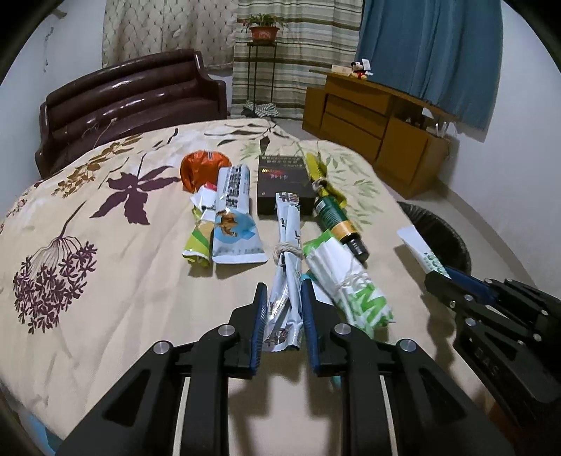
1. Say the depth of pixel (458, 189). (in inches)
51.8 inches
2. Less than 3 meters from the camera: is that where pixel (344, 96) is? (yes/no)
yes
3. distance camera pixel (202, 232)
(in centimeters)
16.0 centimeters
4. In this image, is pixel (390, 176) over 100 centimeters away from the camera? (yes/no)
yes
